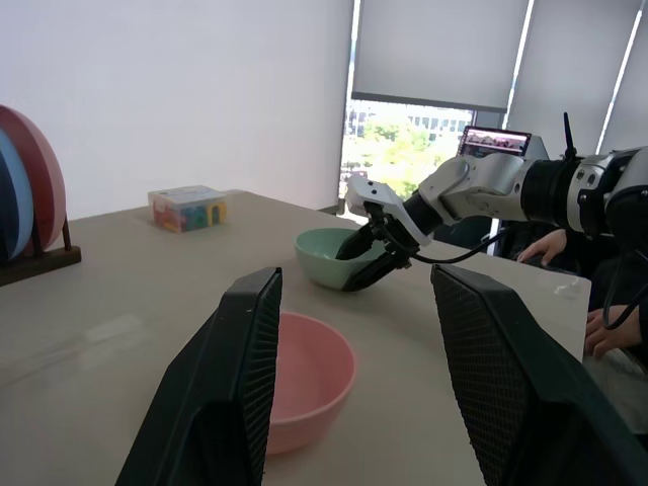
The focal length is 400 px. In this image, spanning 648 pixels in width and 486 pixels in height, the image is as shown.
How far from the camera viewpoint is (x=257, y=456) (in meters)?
0.068

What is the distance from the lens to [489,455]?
0.072 meters

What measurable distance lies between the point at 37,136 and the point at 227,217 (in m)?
0.359

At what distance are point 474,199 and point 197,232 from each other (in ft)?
1.625

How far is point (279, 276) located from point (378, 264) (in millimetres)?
382

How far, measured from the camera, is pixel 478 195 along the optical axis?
39.5cm

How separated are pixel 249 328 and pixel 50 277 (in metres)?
0.577

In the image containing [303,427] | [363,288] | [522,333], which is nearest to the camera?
[522,333]

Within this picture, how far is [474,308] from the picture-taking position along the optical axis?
0.076 m

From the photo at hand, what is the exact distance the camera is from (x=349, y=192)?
1.520 ft

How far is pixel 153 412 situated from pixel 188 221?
2.301 ft

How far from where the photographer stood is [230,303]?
7.6cm

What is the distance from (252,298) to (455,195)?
0.372 meters

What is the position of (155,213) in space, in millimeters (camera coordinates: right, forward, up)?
(-315, 752, 60)

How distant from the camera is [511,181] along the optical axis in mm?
377

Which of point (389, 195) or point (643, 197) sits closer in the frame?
point (643, 197)

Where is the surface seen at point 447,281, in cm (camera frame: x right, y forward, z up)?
(2.9, 9.4, -0.9)

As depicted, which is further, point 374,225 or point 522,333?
point 374,225

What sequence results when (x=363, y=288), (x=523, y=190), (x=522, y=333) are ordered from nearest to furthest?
(x=522, y=333) → (x=523, y=190) → (x=363, y=288)

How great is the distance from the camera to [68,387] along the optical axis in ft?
1.109

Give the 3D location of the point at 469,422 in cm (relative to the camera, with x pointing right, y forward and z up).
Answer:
(3.0, 8.3, -3.7)

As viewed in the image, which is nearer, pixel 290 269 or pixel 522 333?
pixel 522 333

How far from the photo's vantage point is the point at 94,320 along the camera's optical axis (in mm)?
438
